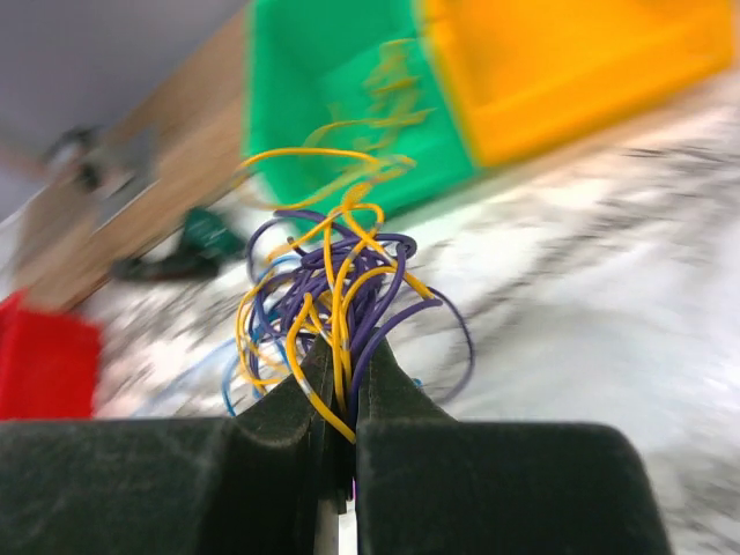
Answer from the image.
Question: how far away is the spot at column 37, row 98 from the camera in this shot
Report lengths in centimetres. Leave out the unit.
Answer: 55

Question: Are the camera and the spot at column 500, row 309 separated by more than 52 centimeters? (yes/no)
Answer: No.

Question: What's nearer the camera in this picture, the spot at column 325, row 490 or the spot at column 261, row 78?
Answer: spot at column 325, row 490

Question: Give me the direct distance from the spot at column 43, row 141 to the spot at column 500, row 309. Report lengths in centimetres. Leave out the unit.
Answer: 65

